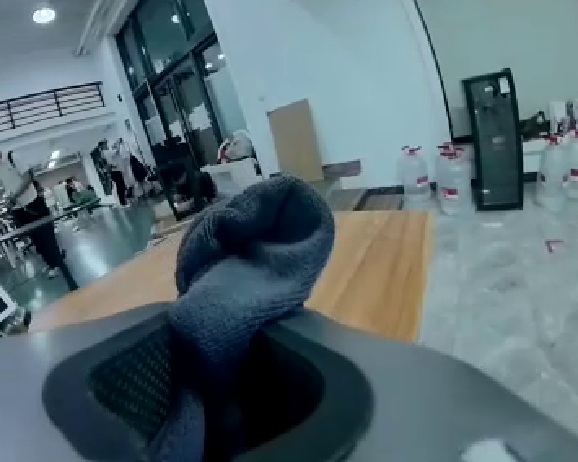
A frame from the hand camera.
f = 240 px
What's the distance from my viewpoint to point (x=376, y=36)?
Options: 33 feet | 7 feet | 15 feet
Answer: 7 feet
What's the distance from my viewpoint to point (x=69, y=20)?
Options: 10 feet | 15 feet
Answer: 10 feet
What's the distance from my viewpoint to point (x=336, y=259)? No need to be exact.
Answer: 2 feet
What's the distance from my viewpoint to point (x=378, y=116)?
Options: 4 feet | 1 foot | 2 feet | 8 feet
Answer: 8 feet
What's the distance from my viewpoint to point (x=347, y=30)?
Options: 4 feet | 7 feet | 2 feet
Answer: 7 feet
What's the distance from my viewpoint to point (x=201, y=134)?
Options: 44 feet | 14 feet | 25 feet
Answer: 14 feet
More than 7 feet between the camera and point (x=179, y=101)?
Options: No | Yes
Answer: Yes
